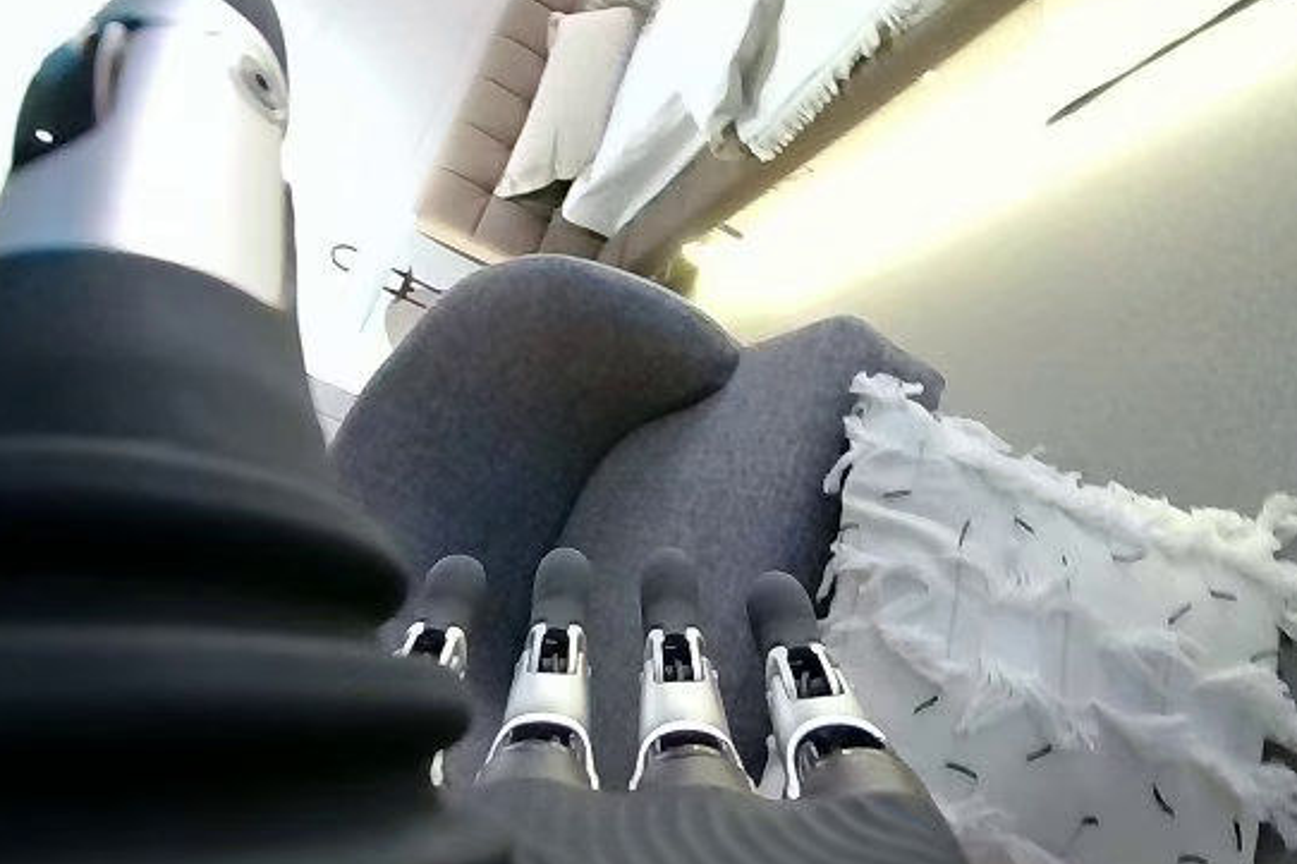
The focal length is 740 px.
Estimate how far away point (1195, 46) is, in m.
0.984
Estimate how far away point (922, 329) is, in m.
1.246
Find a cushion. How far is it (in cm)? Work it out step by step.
Pixel: (587, 46)
Edge pixels: (540, 187), (601, 11)
Size in pixels = sqrt((601 - 540)^2 + (187 - 11)^2) = 186 px
True size ≈ 60.2 cm
Distance = focal length * true size / size in pixels = 740 * 60.2 / 186 = 239.5 cm
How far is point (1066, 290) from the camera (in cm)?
101.6
